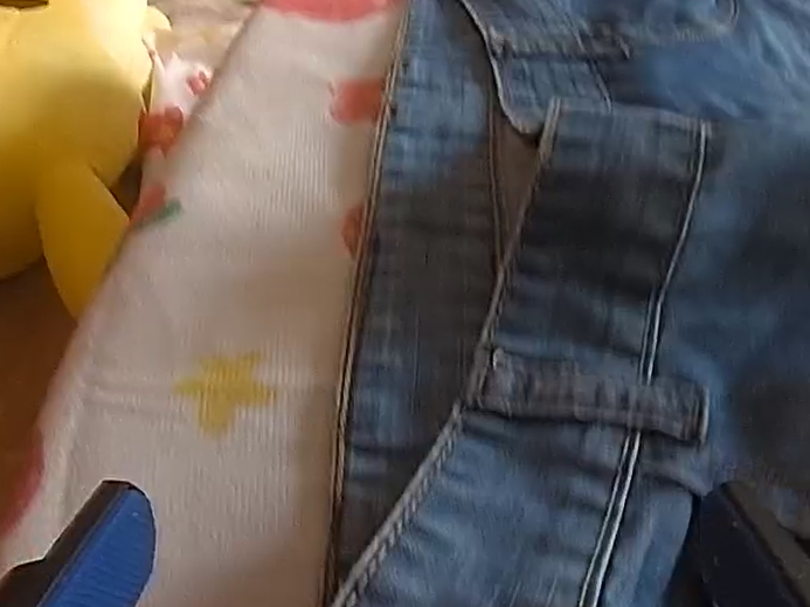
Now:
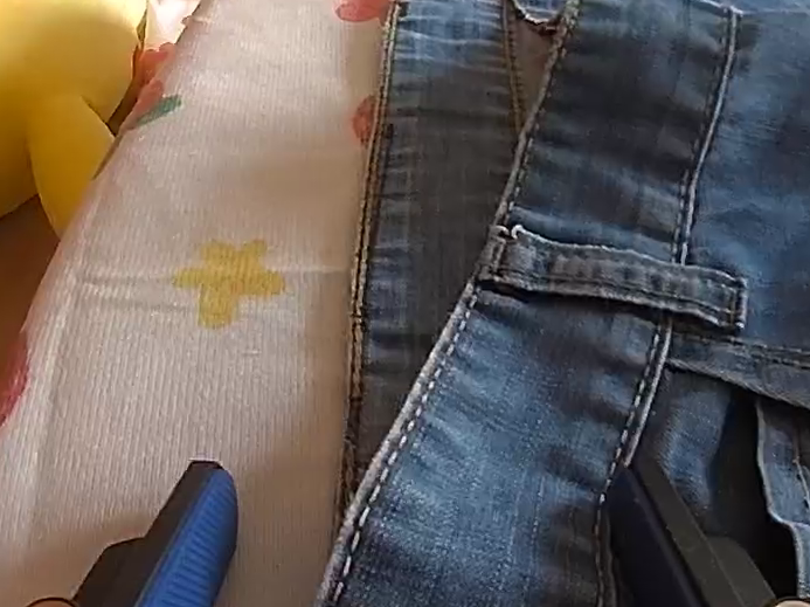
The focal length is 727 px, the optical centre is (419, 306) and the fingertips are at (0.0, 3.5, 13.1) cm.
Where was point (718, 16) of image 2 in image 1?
[687, 139]
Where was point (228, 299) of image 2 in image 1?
[224, 409]
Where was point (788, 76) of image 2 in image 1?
[754, 192]
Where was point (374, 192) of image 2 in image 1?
[359, 307]
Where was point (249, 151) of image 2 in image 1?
[243, 261]
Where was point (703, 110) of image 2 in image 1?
[669, 234]
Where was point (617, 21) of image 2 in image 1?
[588, 156]
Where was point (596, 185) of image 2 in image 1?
[570, 310]
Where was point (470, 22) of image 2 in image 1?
[457, 124]
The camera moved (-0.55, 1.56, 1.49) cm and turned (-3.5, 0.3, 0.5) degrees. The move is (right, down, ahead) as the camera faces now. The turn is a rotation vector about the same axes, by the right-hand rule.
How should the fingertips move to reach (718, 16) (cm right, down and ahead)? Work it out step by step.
Match in image 1: (687, 139)
Lens distortion: too large to triangulate
Depth by eye: about 16.1 cm
Right of the camera: about 7.5 cm
Down from the camera: about -7.3 cm
From the fingertips = (right, down, depth) - fingertips = (7.5, -7.3, 16.1) - (0.0, 3.5, 13.1) = (7.5, -10.8, 3.0) cm
Between the fingers? no
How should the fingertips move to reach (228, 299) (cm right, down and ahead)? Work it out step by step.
Match in image 1: (224, 409)
Lens distortion: small
Without the rotation = (224, 409) rotated by (3.5, -0.3, -0.5) degrees = (222, 366)
Shift in y = 366 - 299 = 67 px
Pixels from centre = 366 - 306 = 60 px
Depth = (focal length * move down - pixels from centre * move ahead) / shift = (727 * 1.56 - 60 * 1.49) / 67 = (1134.12 - 89.4) / 67 = 1044.72 / 67 = 15.6 cm
Right of the camera = (x - centre x) * depth / focal length = (228 - 419) * 15.6 / 727 = -4.1 cm
Down from the camera = (y - centre y) * depth / focal length = (299 - 306) * 15.6 / 727 = -0.2 cm
From the fingertips = (right, down, depth) - fingertips = (-4.1, -0.2, 15.6) - (0.0, 3.5, 13.1) = (-4.1, -3.7, 2.5) cm
Between the fingers? no
